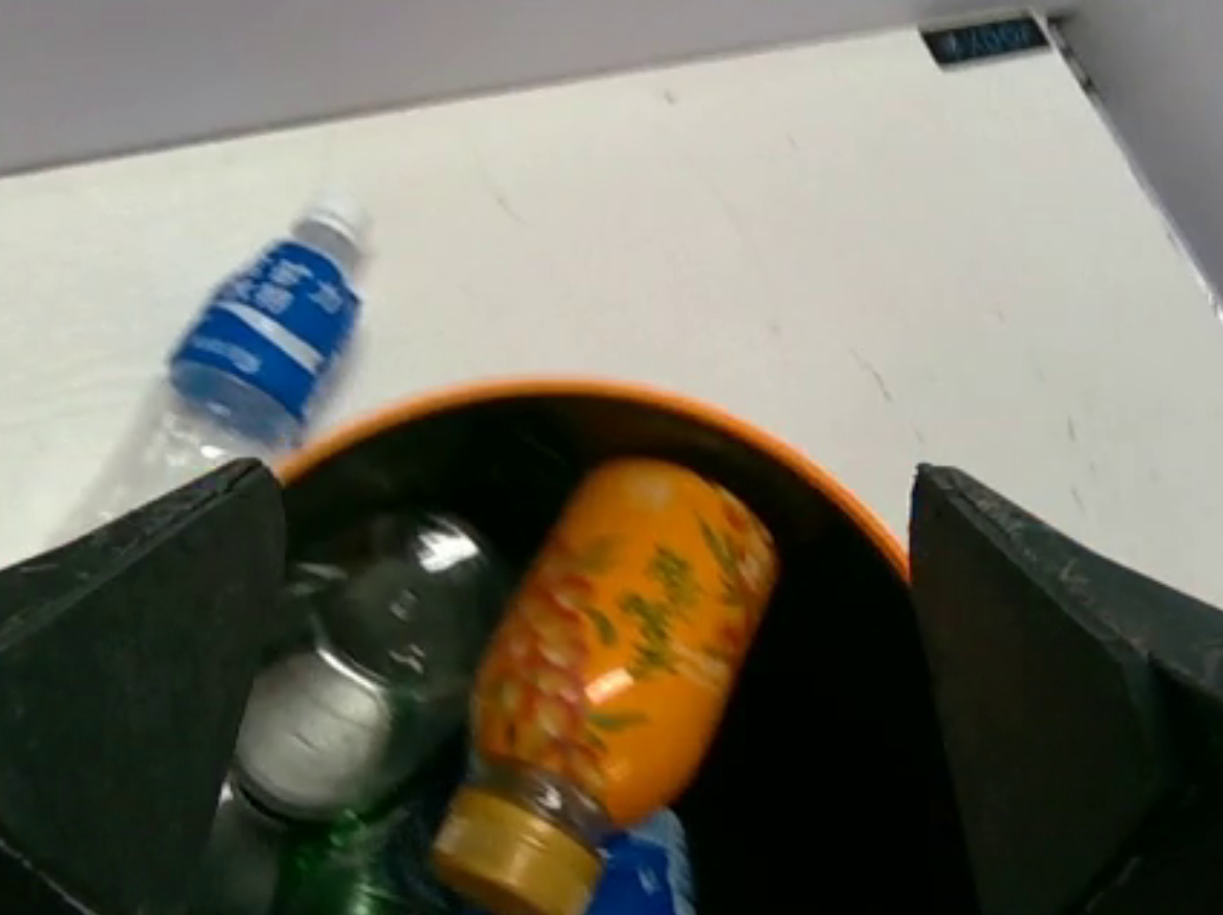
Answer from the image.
If you cut the photo vertically between the orange bottle near (625, 637) and the blue tag near (271, 329), would the blue tag near (271, 329) be on the right-hand piece?
A) no B) yes
A)

Would the orange bottle near (625, 637) take up less of the picture if it were relocated to the blue tag near (271, 329)'s position?
A) no B) yes
B)

A point further along the ray from the blue tag near (271, 329) past the orange bottle near (625, 637) lies on which side of the orange bottle near (625, 637), left or right?
A) left B) right
B)

In a depth map from this camera where larger values mean farther, would the blue tag near (271, 329) have a larger value than the orange bottle near (625, 637)?
A) yes B) no
A)

